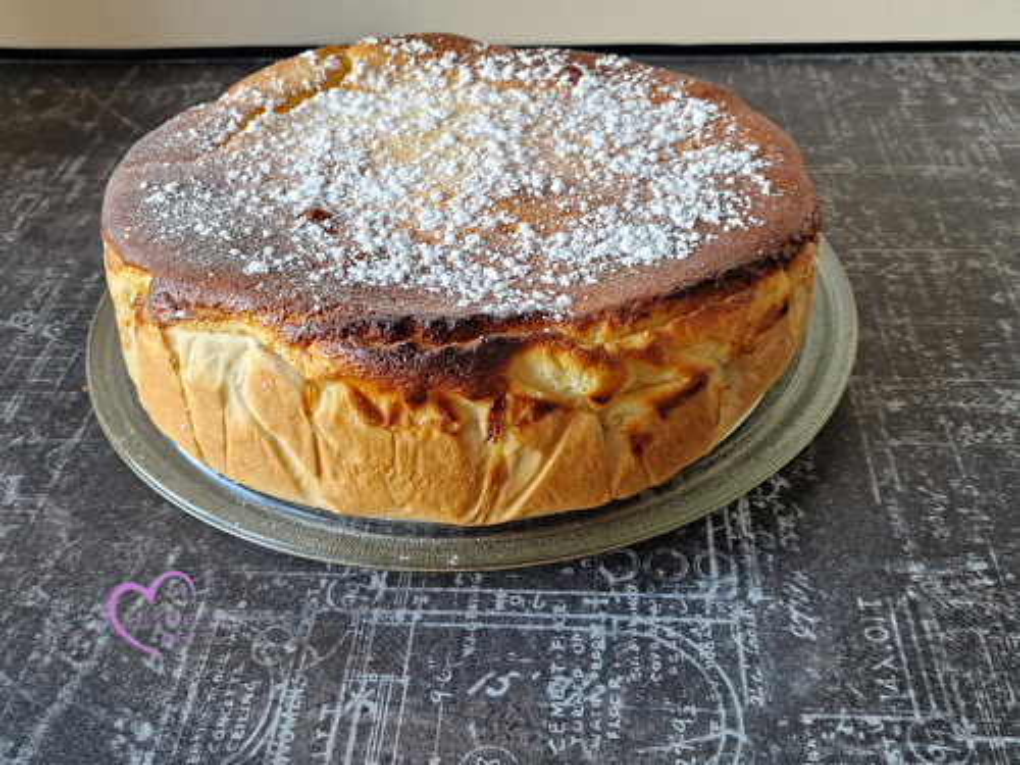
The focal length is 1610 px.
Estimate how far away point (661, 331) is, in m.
0.57
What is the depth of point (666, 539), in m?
0.60
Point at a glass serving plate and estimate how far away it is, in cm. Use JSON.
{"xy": [521, 535], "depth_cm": 58.5}
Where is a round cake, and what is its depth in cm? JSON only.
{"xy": [457, 274], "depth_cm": 58.7}
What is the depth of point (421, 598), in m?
0.58
